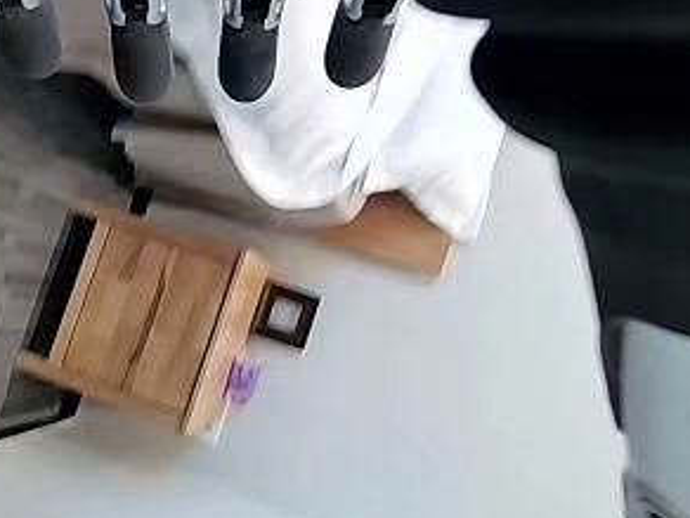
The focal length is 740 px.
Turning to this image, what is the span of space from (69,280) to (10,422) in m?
0.320

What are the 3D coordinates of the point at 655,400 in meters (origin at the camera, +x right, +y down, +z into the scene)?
(0.037, 0.017, 0.097)

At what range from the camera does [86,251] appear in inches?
61.76

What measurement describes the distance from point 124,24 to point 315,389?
1536 millimetres

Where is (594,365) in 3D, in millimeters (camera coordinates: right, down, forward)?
(505, 219, 1613)

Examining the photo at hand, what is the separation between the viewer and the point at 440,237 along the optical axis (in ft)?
5.365

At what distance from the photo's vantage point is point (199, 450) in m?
1.657

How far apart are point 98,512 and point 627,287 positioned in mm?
1336

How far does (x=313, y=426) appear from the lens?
1646 millimetres

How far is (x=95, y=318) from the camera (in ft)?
4.680

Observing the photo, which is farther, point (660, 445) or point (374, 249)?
point (374, 249)

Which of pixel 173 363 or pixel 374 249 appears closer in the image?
pixel 173 363

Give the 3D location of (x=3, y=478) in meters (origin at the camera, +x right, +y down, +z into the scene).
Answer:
(-0.597, 0.386, 1.234)

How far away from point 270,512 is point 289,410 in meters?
0.221

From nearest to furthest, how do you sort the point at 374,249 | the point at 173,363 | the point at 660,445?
the point at 660,445, the point at 173,363, the point at 374,249

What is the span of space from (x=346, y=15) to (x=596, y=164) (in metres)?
0.094

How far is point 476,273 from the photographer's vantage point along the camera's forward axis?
5.425 ft

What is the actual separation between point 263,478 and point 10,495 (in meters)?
0.586

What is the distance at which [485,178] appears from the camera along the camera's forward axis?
1660mm

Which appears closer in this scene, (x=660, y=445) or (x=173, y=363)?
(x=660, y=445)

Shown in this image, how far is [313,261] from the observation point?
168.0 centimetres

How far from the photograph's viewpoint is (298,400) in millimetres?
1653

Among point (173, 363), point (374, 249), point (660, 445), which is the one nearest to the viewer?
point (660, 445)
